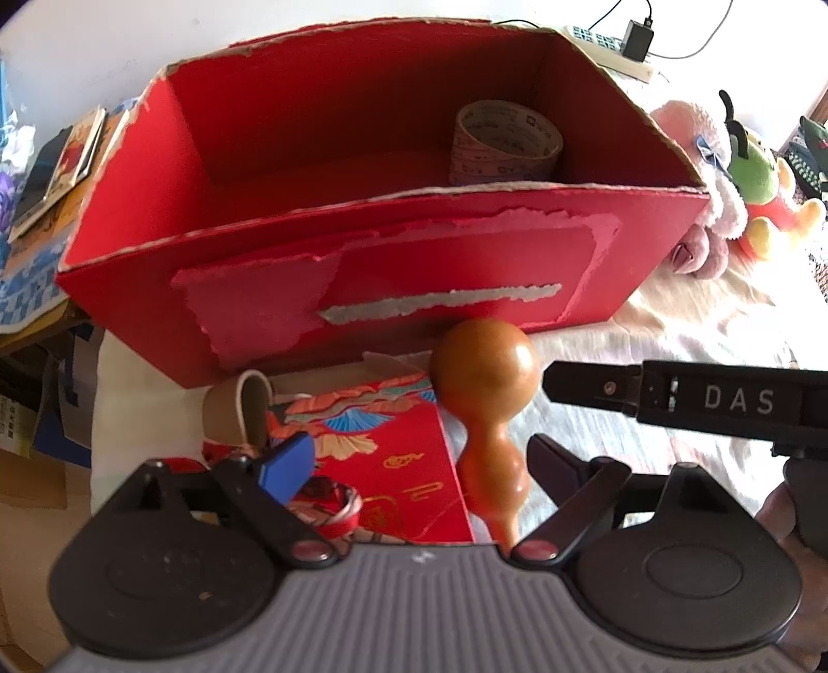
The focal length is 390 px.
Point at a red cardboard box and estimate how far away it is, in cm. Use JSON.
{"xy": [323, 218], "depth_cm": 11.5}
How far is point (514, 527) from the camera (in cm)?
17.7
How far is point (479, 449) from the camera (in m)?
0.18
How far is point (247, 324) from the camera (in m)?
0.16
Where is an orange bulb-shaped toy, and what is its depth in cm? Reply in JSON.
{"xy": [484, 367], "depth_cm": 17.5}
